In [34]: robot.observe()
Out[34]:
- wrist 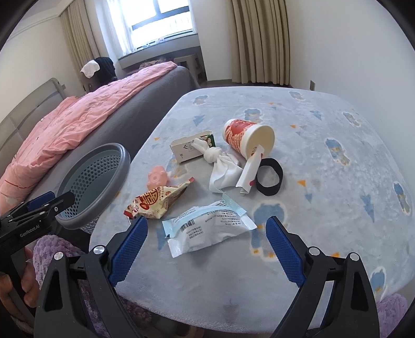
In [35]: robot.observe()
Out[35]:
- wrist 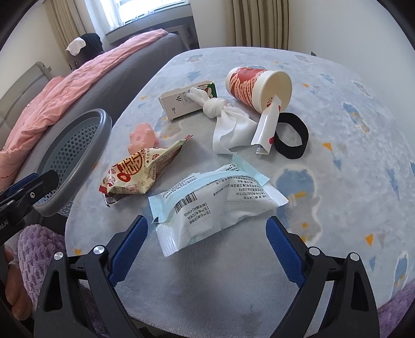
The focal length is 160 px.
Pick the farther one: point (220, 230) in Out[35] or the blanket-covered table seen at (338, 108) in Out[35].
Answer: the blanket-covered table seen at (338, 108) in Out[35]
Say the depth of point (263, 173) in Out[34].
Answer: 26 centimeters
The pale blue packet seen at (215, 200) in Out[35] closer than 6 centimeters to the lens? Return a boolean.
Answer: false
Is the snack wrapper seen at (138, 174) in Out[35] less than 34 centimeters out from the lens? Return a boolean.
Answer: true
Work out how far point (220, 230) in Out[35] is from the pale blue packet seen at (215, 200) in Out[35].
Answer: 3 centimeters
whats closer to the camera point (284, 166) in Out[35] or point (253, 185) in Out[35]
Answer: point (253, 185) in Out[35]
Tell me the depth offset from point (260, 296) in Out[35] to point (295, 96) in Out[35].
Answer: 14 centimeters
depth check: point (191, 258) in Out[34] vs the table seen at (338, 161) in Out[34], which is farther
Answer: the table seen at (338, 161) in Out[34]
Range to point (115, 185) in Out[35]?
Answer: 14 centimeters
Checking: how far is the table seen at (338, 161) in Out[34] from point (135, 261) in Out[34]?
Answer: 40 centimeters
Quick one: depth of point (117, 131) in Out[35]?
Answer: 24 centimeters
